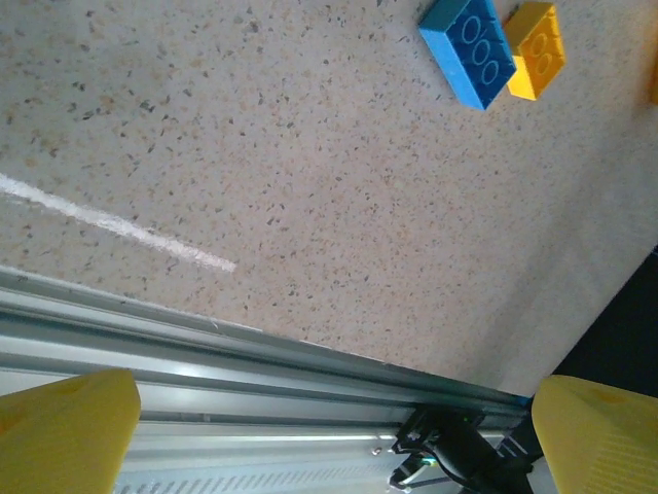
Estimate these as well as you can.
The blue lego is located 19.5 centimetres from the end effector's fingertips.
